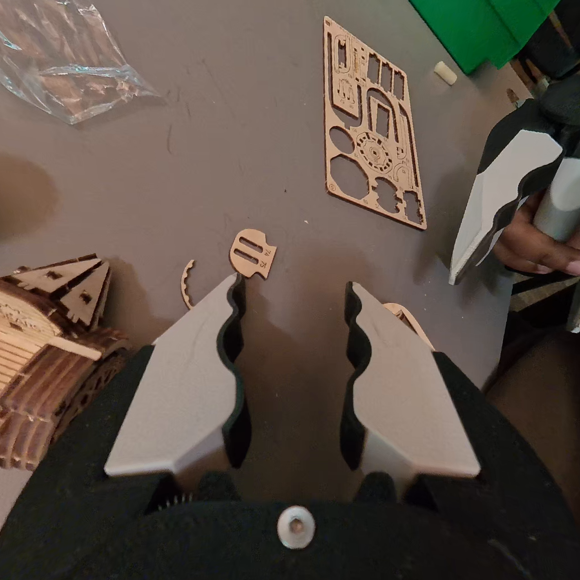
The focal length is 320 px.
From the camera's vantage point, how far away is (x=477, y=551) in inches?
1.70

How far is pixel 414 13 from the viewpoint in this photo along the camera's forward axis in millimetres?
358

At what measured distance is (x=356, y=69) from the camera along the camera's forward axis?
0.264 metres

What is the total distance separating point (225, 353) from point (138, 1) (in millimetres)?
204

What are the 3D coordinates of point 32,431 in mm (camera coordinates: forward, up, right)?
(76, -35, -61)

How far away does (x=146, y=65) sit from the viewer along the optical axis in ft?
0.568

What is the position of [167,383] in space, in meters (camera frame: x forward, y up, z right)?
(0.081, -0.025, -0.031)

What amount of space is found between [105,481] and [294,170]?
0.592 ft

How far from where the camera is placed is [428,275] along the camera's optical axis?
22.8 cm

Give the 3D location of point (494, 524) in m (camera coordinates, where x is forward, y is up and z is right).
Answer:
(0.050, -0.041, 0.035)

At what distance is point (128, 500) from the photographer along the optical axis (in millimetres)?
56

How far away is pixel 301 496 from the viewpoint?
0.441ft

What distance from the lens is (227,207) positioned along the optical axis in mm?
167

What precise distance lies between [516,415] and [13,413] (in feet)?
0.874

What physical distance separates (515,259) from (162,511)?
0.262m

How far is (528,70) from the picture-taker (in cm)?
165.7

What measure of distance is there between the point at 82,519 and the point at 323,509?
42 millimetres

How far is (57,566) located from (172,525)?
0.018 meters
